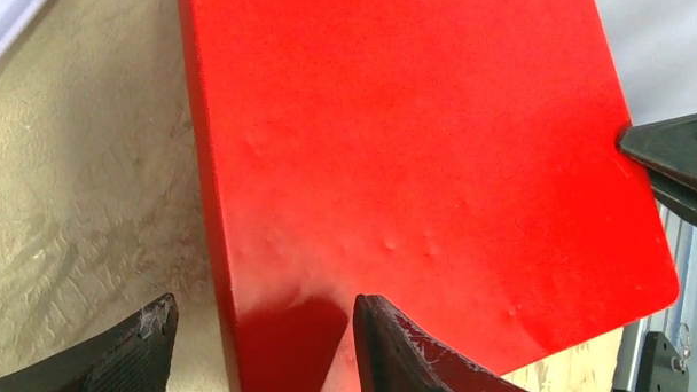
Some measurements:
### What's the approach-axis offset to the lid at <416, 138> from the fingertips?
~61 millimeters

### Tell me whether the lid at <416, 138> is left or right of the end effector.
right

